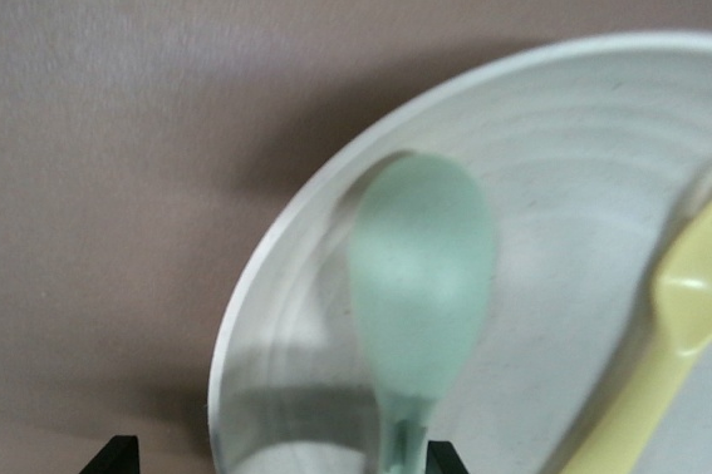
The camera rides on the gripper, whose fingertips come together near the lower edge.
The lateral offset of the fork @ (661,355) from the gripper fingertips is 11.5 cm to the right.
